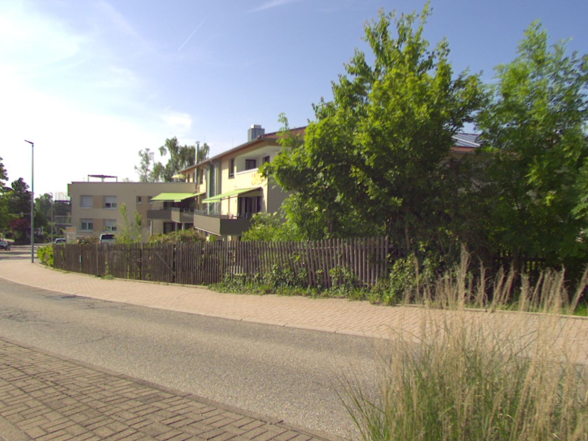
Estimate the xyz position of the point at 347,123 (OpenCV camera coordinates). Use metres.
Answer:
(1.07, -1.93, 10.00)

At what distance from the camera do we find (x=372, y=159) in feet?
29.4

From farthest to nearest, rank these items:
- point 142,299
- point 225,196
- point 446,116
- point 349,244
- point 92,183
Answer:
point 92,183 → point 225,196 → point 142,299 → point 349,244 → point 446,116

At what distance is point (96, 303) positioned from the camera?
11.4 meters

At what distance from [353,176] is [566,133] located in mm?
3758

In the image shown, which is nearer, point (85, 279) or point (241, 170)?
point (85, 279)

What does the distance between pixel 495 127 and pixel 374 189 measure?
2443 mm

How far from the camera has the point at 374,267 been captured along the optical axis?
9830mm

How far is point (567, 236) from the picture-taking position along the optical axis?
27.8 ft

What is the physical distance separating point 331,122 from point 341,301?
346 centimetres

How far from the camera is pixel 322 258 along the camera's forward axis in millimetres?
10542

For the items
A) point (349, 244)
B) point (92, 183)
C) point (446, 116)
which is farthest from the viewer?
point (92, 183)

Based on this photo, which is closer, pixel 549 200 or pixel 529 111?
pixel 549 200

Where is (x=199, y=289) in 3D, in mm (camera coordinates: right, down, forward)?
(-2546, 1819, 13043)

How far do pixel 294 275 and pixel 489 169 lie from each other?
4695 millimetres

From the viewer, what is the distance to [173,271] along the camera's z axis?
576 inches

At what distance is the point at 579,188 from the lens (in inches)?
319

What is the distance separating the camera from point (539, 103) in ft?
29.2

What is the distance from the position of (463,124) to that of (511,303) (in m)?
3.20

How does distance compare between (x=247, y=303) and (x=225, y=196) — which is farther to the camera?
(x=225, y=196)

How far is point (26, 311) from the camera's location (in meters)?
10.3

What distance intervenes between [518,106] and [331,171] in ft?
12.0

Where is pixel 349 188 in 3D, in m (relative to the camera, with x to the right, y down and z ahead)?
(1.09, -0.62, 9.75)
